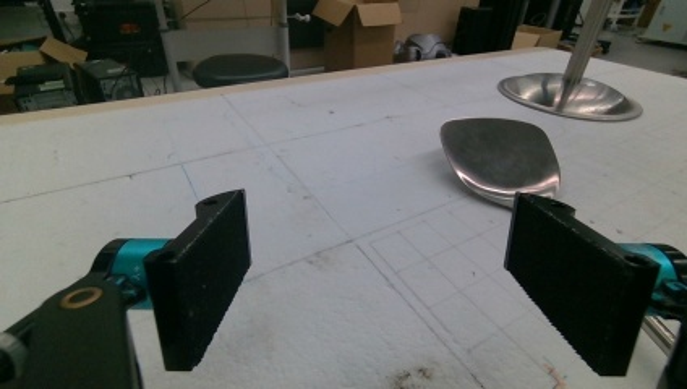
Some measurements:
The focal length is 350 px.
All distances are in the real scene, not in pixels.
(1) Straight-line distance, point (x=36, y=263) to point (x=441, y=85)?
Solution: 419 mm
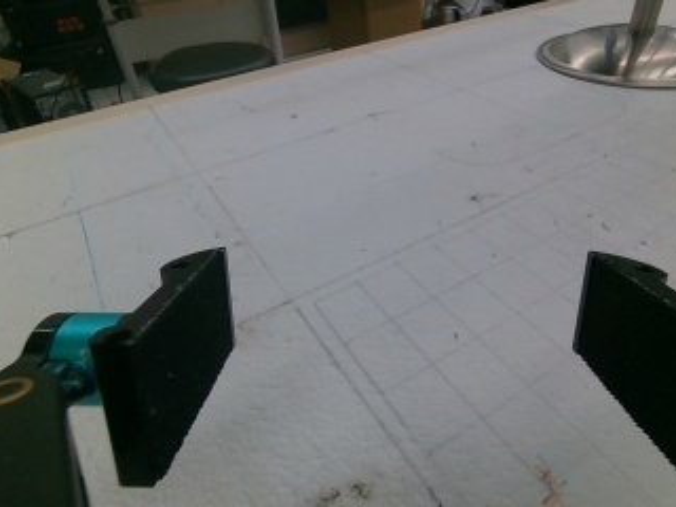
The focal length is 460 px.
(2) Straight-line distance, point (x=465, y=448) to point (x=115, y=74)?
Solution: 2513 mm
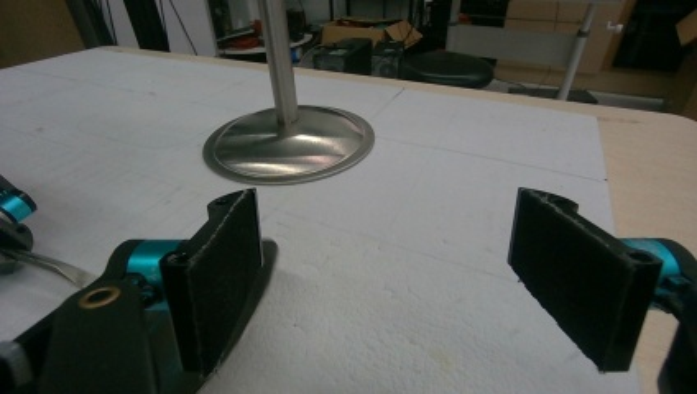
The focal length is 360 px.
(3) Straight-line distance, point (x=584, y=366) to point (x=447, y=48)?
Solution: 1870 mm
